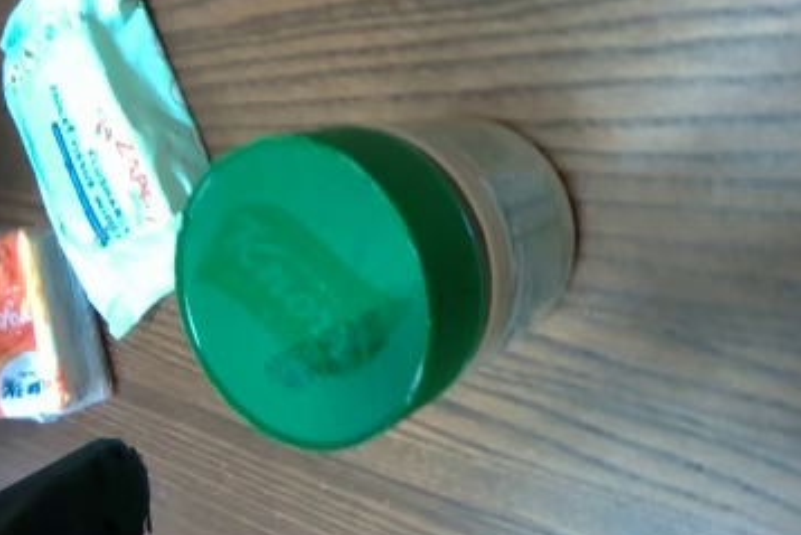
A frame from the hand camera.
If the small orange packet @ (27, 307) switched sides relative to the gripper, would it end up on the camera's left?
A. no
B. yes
A
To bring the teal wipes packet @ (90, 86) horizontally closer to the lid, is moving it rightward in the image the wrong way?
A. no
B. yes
A
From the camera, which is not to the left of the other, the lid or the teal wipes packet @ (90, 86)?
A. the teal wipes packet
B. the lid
B
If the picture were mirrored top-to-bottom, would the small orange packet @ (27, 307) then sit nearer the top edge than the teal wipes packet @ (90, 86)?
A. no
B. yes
B
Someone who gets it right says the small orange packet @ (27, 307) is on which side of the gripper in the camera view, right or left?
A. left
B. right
A
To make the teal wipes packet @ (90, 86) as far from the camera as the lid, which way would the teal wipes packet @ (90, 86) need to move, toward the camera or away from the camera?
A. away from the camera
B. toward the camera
B
